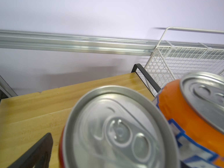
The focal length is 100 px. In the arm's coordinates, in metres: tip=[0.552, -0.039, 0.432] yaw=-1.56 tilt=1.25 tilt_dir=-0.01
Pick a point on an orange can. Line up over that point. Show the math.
Orange can: pixel (188, 116)
Going straight down, the gripper lands at: (95, 154)
Gap right in the picture ≈ 0.053 m
Gap up in the picture ≈ -0.003 m
Picture right, in the arm's axes = (cos(yaw), sin(yaw)) = (cos(-1.56), sin(-1.56)) = (0.011, -1.000)
Picture up, in the arm's axes = (-sin(yaw), cos(yaw)) = (1.000, 0.011)
Move = gap right × picture right + gap up × picture up = 0.053 × (0.011, -1.000) + (-0.003) × (1.000, 0.011) = (-0.002, -0.053) m
New position = tip + move = (0.552, -0.039) + (-0.002, -0.053) = (0.550, -0.092) m
Distance to move = √((-0.002)² + (-0.053)²) = 0.053 m
Lined up to begin with (within 0.02 m)? 0.053 ≥ 0.02, so no
